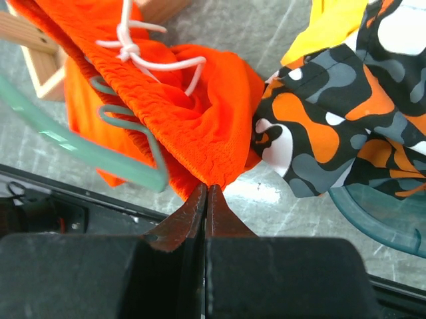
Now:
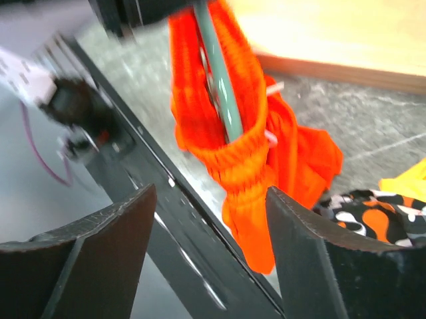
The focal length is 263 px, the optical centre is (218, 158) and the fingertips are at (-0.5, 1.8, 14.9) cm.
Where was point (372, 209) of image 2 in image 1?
[275, 98]
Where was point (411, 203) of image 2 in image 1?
[303, 60]
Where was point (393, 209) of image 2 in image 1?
[281, 81]
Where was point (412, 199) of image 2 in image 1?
[303, 56]
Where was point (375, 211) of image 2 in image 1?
[279, 97]
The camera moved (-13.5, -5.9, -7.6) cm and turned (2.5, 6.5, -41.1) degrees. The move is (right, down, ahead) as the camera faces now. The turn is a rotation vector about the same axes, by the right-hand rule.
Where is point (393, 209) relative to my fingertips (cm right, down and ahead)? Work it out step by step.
In image 1: (281, 81)
Lens distortion: small
Corrected for the turn = (281, 81) rotated by (-2.5, -6.5, 41.1) degrees = (282, 142)
Parallax in x = 282 - 393 = -111 px
Pixels from centre = 282 - 218 = 64 px
Depth = (focal length · move right - pixels from centre · move ahead) / parallax = (263 · (-13.5) - 64 · (-7.6)) / (-111) = (-3550.5 - (-486.4)) / (-111) = -3064.1 / (-111) = 27.6 cm
Right of the camera ≈ 18.6 cm
Down from the camera ≈ 5.4 cm
Offset = (right, down, depth) - fingertips = (18.6, 5.4, 27.6) - (-0.5, 1.8, 14.9) = (19.1, 3.6, 12.7) cm
Between the fingers? no
